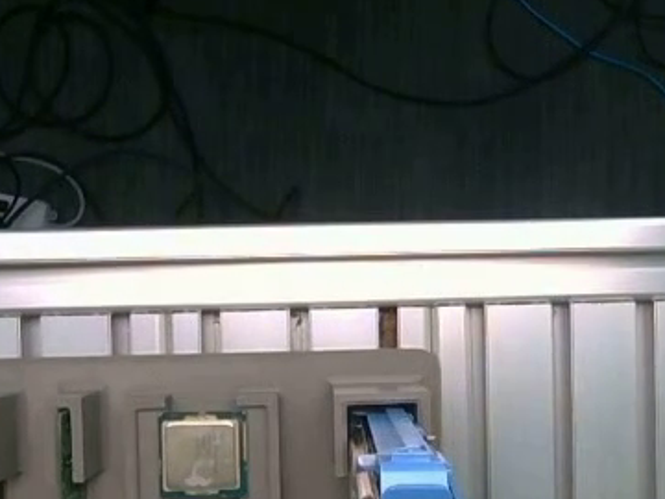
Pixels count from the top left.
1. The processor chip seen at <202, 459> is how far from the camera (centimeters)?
approx. 30.4 centimeters
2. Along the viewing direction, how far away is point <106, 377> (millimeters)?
approx. 319 millimeters
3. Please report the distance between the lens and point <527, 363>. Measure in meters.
approx. 0.326 meters
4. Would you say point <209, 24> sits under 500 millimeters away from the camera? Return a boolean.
false
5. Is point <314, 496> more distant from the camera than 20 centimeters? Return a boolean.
true
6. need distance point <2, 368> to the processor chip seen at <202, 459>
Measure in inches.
approx. 3.8 inches
